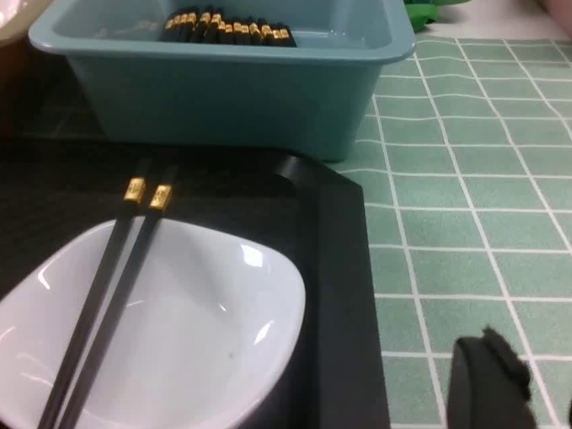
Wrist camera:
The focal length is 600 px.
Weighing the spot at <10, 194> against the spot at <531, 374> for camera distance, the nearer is the spot at <531, 374>.
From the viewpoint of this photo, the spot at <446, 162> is forty-two centimetres away.
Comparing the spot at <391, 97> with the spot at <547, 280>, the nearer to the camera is the spot at <547, 280>.
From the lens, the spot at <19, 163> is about forty-one centimetres away.
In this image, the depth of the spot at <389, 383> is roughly twenty-seven centimetres.
